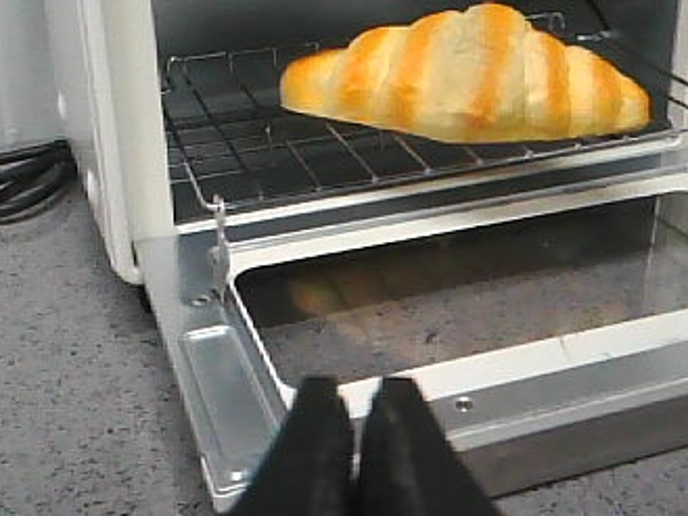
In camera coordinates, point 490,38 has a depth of 41.1 cm.
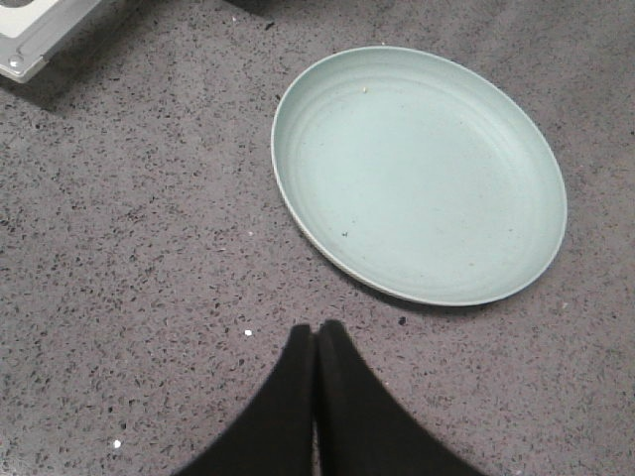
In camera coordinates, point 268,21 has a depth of 39.3 cm.
